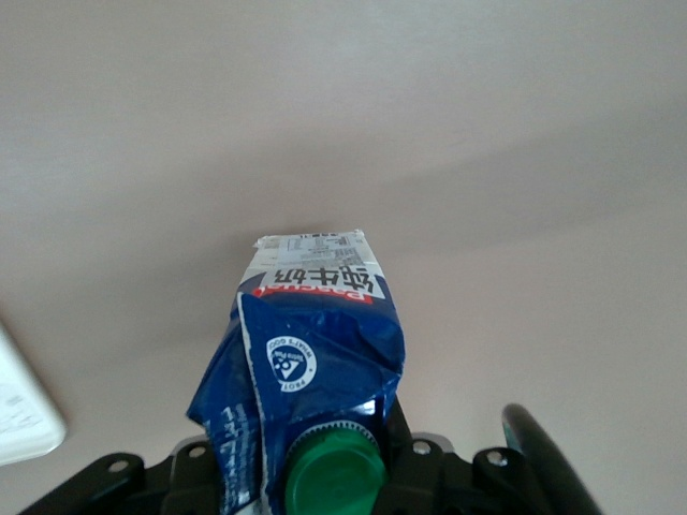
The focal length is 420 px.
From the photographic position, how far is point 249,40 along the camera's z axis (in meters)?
0.359

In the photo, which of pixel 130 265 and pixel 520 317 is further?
pixel 520 317

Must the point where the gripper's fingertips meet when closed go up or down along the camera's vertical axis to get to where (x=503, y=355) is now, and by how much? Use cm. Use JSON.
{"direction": "down", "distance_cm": 5.5}

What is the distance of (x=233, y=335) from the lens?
0.135 m

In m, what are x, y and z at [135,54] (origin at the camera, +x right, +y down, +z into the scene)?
(-0.184, -0.180, 0.361)

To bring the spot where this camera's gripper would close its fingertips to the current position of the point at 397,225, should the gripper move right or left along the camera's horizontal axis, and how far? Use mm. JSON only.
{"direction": "right", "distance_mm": 64}

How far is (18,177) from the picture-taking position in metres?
0.397

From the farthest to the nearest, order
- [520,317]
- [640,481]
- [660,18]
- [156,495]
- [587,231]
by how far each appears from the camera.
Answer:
[640,481]
[520,317]
[587,231]
[660,18]
[156,495]

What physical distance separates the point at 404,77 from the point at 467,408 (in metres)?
0.393

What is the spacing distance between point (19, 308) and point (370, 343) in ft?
1.568

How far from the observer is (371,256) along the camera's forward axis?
23.4cm

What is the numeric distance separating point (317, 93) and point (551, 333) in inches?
14.56

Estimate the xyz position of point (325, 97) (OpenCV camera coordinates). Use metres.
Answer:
(-0.019, -0.148, 0.379)

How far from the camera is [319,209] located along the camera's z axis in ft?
1.371

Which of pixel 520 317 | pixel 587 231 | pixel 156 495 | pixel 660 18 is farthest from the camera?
pixel 520 317

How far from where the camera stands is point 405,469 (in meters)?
0.105

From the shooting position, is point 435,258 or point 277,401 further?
point 435,258

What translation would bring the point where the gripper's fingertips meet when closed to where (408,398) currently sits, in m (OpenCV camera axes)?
(0.088, 0.112, 0.346)

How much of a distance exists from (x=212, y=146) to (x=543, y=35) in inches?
12.46

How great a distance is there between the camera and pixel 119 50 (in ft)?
1.179

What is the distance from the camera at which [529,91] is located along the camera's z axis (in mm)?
382

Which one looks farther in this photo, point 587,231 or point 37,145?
point 587,231

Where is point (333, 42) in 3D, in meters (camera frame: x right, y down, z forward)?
(-0.011, -0.190, 0.362)

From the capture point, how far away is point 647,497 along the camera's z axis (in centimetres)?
58.9

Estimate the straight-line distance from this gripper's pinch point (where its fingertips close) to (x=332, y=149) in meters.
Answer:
0.285

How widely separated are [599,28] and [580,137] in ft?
0.306

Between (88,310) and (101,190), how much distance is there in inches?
5.49
